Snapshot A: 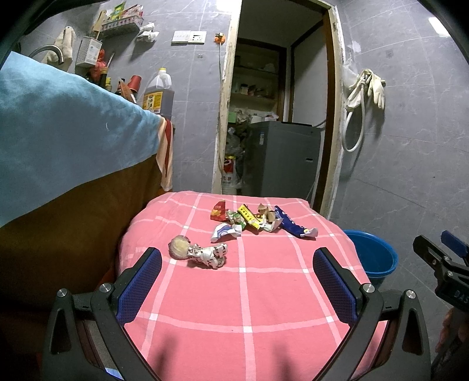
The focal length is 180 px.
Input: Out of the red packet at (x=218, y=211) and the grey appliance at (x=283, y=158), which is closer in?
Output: the red packet
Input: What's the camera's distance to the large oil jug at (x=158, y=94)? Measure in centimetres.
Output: about 57.7 cm
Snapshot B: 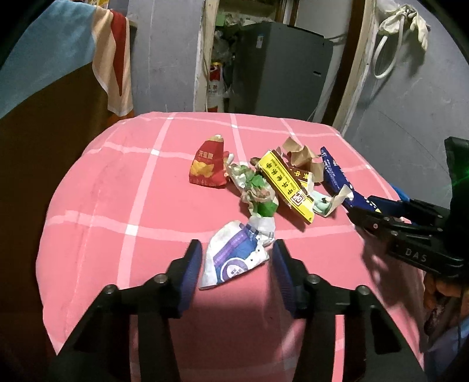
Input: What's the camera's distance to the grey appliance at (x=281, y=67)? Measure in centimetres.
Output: about 81.8 cm
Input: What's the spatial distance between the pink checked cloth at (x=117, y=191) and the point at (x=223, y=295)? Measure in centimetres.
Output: about 12.6 cm
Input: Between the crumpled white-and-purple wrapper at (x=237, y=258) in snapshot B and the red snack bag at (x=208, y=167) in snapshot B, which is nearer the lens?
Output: the crumpled white-and-purple wrapper
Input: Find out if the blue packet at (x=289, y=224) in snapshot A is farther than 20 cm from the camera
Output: yes
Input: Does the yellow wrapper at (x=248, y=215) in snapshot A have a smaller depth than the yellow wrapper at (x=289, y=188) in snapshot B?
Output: no
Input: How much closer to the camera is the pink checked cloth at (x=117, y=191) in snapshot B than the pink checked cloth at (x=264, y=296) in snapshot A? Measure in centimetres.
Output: 7.4 cm
